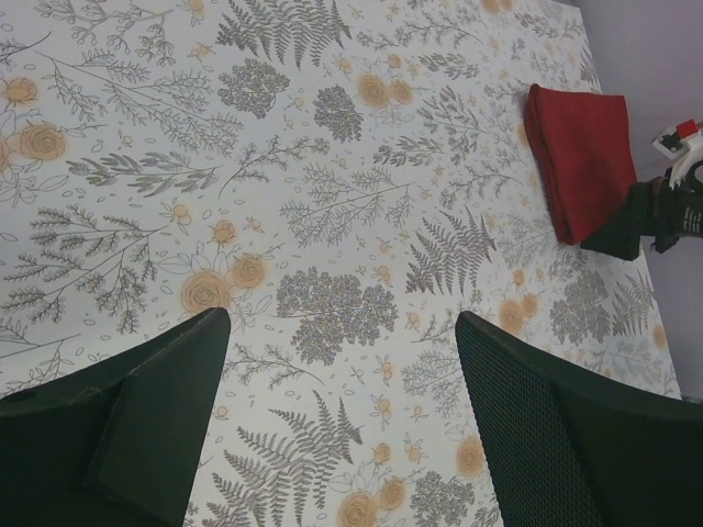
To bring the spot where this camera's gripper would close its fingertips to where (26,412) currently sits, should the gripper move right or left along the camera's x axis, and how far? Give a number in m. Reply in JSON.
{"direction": "left", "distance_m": 0.044}

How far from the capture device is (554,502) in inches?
3.16

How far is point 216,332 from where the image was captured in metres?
0.140

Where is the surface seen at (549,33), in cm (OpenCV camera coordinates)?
(33.0, -37.3, 67.9)

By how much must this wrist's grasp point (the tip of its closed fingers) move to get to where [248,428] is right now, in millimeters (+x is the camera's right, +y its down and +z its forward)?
(-75, 113, 199)

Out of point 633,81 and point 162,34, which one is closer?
point 162,34

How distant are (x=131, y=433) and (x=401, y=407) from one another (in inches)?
14.62

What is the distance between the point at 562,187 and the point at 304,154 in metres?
0.384

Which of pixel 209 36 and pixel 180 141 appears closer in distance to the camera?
pixel 180 141

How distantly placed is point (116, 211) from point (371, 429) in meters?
0.290

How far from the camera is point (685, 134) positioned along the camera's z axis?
503 millimetres

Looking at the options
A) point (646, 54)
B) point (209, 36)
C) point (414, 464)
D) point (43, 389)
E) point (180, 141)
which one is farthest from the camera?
point (646, 54)

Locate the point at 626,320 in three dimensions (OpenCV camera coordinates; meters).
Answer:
(0.440, 0.081, 0.661)

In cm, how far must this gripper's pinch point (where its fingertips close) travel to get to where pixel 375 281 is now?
28.6

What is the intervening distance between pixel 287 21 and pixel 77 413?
452 millimetres

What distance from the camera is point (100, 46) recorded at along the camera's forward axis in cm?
33.7

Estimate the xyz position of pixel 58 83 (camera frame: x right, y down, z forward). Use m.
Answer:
(-0.212, -0.137, 0.318)

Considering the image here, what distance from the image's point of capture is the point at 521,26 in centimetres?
64.1

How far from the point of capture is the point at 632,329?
664mm

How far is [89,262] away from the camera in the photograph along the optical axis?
0.310 meters

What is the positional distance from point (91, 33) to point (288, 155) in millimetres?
181

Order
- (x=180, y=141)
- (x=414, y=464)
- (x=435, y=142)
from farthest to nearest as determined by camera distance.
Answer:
(x=435, y=142) > (x=414, y=464) > (x=180, y=141)

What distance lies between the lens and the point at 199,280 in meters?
0.347

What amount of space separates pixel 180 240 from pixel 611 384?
32.2cm

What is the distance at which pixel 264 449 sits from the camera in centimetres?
35.2

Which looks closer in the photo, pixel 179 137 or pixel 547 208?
pixel 179 137

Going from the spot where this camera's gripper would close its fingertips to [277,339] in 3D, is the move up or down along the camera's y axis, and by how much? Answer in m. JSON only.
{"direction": "down", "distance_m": 0.044}
